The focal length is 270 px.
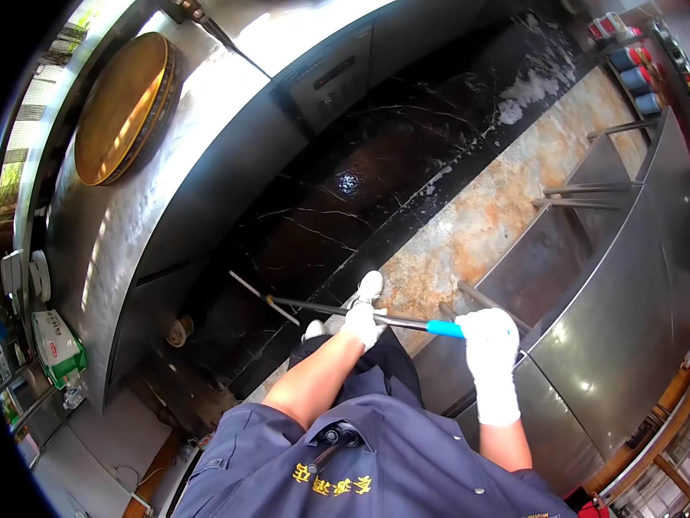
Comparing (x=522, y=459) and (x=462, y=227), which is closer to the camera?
(x=522, y=459)

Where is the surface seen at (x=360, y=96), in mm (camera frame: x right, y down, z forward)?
(41, -727, 1036)

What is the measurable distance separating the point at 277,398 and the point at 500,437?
0.360m

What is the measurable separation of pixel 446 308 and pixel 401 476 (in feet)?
4.253

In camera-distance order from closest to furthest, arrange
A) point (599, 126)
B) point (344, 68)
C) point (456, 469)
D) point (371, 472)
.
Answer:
point (371, 472), point (456, 469), point (344, 68), point (599, 126)

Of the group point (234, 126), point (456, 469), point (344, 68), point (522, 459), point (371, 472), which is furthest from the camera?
point (344, 68)

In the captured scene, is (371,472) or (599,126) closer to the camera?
(371,472)

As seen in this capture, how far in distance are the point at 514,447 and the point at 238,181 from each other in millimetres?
997

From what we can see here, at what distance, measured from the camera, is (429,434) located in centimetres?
29.3

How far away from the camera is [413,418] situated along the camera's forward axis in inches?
12.62

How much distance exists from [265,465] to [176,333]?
1.457 metres

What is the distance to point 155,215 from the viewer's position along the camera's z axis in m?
0.543

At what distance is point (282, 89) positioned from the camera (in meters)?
0.575

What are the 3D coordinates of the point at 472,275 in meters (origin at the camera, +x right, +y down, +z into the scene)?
(0.718, 0.091, 1.378)

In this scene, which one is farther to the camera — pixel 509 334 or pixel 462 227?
pixel 462 227

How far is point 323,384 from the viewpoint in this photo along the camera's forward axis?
40.6 cm

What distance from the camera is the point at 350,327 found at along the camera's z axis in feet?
1.771

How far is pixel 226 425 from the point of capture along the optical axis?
10.34 inches

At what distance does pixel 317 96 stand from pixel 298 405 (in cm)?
84.7

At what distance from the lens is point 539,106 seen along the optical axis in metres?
1.136

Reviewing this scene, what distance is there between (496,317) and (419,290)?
41.57 inches

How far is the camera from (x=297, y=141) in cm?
98.6

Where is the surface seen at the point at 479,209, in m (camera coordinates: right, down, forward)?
(0.711, -0.276, 1.277)
